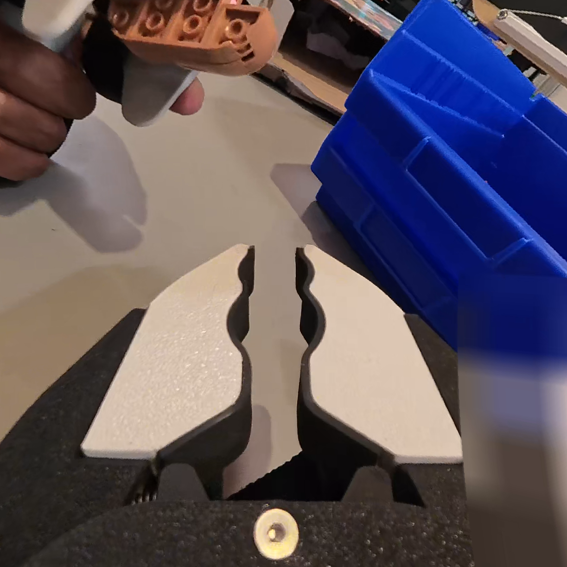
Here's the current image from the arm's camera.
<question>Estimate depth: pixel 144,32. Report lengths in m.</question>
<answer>0.124 m</answer>
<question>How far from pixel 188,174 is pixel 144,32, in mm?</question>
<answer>136 mm</answer>
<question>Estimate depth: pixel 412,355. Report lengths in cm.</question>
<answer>8.5 cm</answer>
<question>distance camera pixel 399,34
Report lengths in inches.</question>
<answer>8.7 in</answer>
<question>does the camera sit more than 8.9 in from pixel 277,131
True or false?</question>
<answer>true</answer>
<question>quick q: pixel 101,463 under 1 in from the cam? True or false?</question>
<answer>false</answer>
